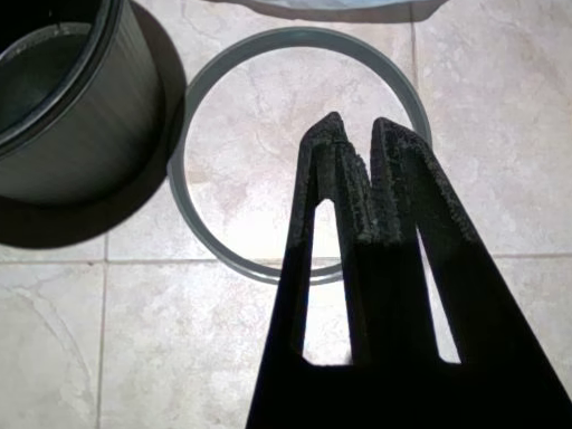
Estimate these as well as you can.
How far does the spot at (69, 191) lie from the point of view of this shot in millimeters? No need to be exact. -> 640
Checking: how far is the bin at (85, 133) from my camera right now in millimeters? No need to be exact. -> 534
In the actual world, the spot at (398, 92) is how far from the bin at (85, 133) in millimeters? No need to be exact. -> 317
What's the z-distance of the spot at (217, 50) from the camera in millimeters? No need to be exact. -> 729
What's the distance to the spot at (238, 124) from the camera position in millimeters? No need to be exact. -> 713
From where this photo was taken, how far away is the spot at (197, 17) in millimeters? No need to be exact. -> 735
